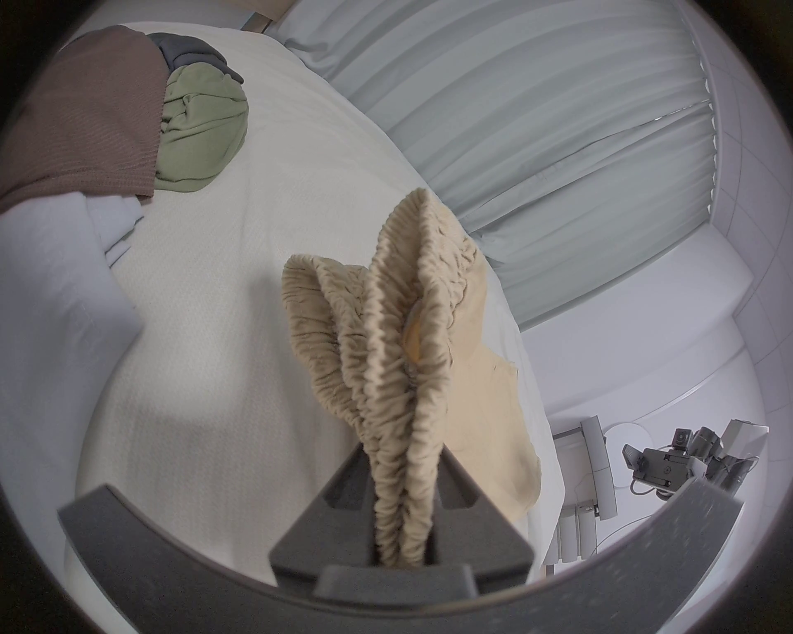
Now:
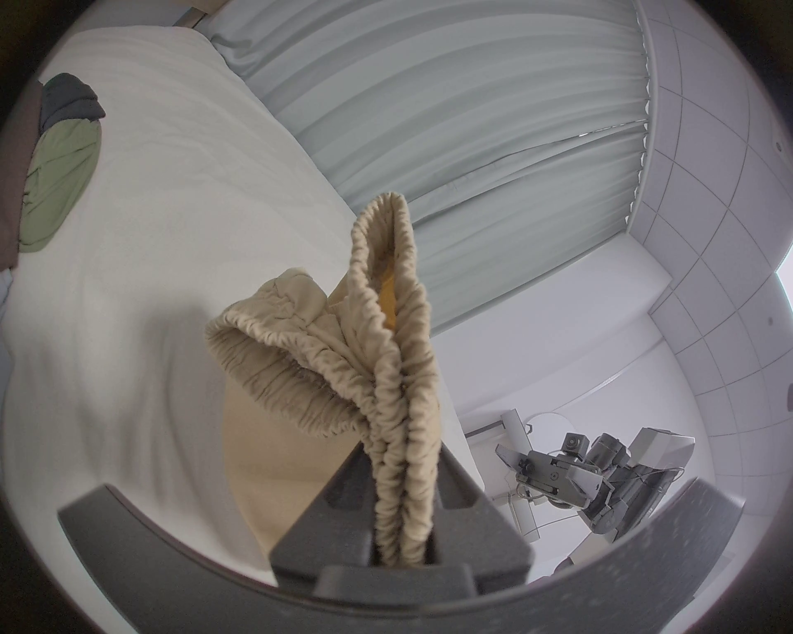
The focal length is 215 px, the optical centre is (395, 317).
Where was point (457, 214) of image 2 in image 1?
[546, 205]
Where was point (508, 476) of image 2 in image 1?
[578, 487]
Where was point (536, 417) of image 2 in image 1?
[615, 427]
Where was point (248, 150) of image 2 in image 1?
[365, 143]
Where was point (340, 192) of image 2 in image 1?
[432, 187]
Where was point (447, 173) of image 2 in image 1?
[535, 163]
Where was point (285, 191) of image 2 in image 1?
[401, 183]
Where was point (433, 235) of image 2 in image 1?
[524, 227]
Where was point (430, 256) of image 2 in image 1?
[520, 249]
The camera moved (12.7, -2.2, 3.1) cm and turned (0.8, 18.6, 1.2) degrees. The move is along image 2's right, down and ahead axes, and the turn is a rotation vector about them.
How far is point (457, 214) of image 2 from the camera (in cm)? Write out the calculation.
Match in image 1: (546, 205)
Lens distortion: too large to triangulate
Depth by eye ~ 123.5 cm
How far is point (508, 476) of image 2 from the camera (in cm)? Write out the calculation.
Match in image 1: (578, 487)
Lens distortion: too large to triangulate
Depth by eye ~ 185.5 cm
